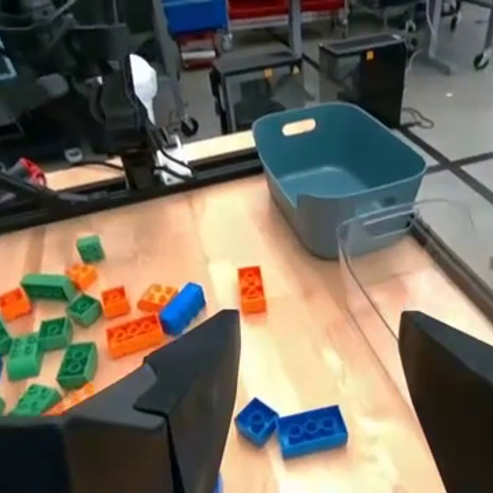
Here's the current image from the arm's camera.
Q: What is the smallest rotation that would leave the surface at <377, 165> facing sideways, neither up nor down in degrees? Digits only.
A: 8
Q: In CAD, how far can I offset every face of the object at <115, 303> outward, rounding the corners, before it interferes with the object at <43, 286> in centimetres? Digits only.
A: 4.3
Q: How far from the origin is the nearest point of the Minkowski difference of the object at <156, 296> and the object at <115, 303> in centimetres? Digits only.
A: 0.9
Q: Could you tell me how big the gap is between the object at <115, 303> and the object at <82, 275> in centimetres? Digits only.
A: 4.2
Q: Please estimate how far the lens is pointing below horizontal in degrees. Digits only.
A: 39
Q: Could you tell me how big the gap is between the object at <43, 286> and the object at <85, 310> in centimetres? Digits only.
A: 2.0
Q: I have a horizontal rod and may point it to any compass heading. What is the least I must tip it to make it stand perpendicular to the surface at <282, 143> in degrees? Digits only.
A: 8
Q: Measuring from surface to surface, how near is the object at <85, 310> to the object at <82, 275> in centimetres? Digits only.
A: 2.6
